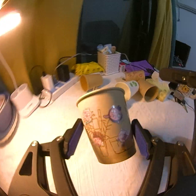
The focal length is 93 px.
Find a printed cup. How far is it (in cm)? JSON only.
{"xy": [105, 125], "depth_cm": 8.9}
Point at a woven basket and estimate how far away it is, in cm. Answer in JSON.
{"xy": [109, 62], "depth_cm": 44.2}
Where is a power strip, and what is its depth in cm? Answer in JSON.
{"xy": [62, 89], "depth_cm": 34.0}
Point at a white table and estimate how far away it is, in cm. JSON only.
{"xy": [160, 117], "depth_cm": 28.2}
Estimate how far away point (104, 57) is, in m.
0.424
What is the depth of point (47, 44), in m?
0.252
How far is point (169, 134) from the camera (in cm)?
23.0
